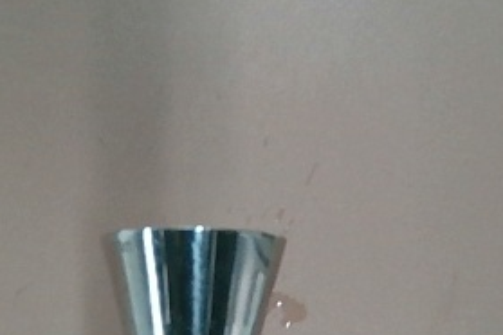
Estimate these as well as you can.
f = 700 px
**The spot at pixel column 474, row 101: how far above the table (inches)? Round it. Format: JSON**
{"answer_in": 0}

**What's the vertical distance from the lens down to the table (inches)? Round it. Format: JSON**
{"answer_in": 15}

